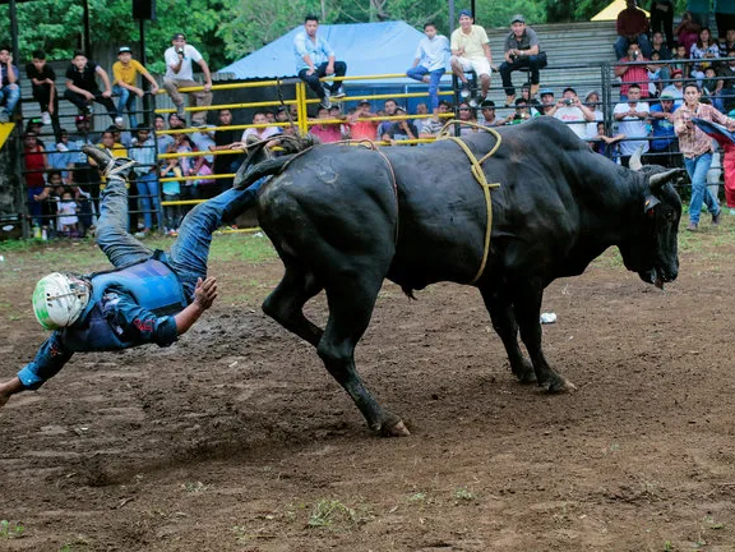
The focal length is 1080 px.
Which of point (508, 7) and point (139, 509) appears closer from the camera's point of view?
point (139, 509)

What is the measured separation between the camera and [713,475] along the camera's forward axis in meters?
5.06

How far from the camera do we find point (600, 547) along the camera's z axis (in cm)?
427

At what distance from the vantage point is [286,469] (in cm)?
560

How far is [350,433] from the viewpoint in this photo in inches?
246

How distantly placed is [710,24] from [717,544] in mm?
17441

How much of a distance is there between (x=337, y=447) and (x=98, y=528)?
1533 mm

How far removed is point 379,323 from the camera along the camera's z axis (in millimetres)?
9282

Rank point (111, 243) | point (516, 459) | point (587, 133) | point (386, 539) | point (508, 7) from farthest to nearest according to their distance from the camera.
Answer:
point (508, 7) > point (587, 133) > point (111, 243) > point (516, 459) > point (386, 539)

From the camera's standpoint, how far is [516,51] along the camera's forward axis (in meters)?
15.9

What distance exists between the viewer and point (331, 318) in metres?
6.09

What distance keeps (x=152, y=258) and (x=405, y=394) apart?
6.27 feet

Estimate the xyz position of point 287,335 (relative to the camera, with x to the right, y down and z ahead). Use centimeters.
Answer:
(-66, 49, 897)

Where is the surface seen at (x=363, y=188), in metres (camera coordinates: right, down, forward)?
(-0.03, -0.49, 6.09)

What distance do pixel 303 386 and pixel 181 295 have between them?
4.96 ft

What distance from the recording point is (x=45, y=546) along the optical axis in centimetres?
467

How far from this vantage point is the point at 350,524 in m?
4.66

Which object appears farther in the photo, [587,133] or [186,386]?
[587,133]

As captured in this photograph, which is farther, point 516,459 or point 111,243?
point 111,243

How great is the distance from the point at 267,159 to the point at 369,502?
2.47m

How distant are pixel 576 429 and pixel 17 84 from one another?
1295cm

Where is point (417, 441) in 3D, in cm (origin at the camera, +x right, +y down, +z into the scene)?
(28, 92, 601)

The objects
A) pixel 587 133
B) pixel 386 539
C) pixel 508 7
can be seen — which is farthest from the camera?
pixel 508 7
